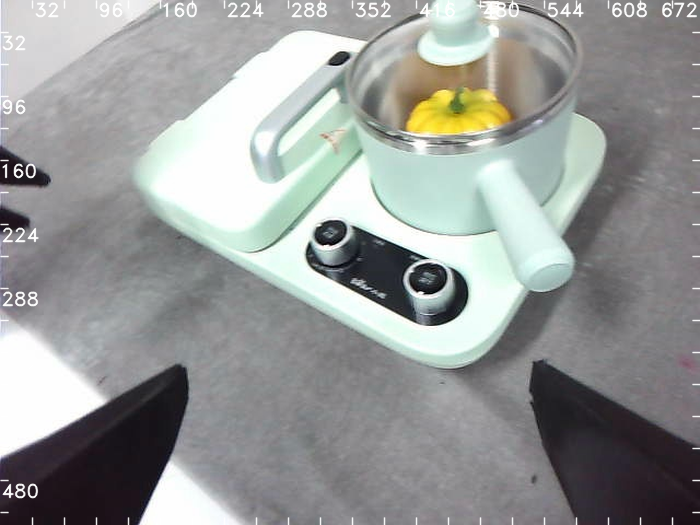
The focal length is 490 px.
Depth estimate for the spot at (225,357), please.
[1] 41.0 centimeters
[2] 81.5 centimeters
1
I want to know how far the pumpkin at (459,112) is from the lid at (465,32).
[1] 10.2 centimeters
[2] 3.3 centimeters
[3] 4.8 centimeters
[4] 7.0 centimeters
4
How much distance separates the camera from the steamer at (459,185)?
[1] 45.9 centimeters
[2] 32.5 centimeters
2
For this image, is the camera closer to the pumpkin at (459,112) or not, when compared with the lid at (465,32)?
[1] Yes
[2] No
2
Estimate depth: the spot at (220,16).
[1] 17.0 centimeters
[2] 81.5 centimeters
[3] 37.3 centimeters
2
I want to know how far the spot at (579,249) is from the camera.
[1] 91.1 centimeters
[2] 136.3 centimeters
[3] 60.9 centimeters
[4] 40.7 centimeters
4
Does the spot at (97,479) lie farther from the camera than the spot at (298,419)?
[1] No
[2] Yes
1
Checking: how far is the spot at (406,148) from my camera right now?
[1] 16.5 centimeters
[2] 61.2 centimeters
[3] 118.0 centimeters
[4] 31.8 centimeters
4
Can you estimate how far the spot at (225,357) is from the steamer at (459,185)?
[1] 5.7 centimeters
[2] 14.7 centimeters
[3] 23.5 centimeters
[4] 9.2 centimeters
3
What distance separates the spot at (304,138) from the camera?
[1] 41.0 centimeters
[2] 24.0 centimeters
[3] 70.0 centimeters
1
